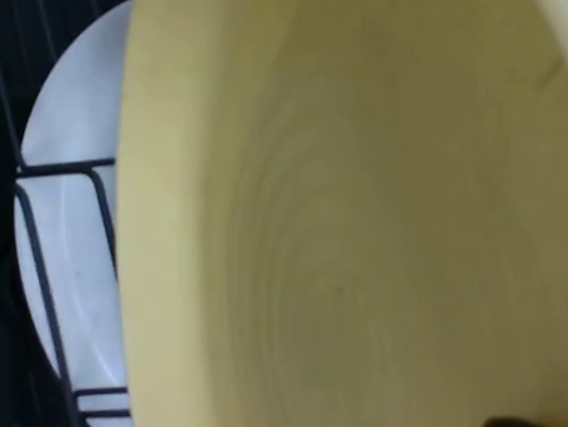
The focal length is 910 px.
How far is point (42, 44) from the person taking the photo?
37.9cm

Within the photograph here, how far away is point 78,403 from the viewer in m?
0.33

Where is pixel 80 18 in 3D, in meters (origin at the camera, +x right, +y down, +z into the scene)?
(-0.089, -0.086, 0.398)

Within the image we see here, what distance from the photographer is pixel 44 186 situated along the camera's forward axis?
0.32 metres

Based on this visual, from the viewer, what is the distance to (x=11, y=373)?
349mm

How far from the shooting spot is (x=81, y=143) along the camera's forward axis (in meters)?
0.32

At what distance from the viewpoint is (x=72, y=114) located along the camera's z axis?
12.42 inches

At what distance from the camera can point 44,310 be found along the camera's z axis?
1.064 feet

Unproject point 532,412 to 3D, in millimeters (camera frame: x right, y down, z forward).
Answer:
(33, 27, 124)

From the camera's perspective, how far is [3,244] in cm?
35.0

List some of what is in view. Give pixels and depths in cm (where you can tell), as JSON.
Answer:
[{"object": "yellow plate", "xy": [379, 237]}, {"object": "white plate", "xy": [74, 282], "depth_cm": 32.6}]
